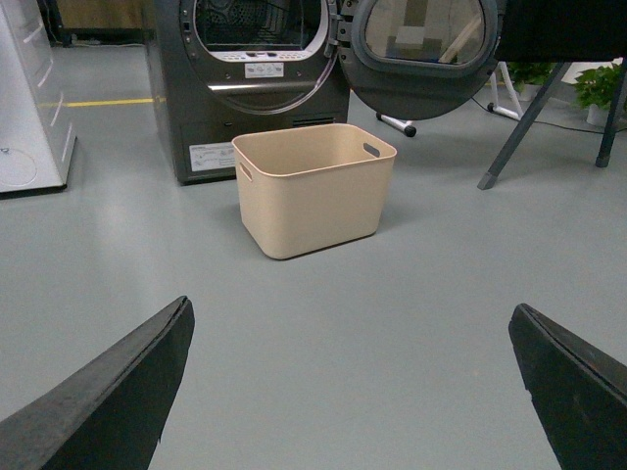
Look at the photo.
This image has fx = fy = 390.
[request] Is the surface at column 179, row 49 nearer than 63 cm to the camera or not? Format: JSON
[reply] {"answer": false}
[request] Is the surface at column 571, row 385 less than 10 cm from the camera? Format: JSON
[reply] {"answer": true}
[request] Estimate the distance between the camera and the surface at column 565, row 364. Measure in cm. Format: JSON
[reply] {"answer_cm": 8.0}
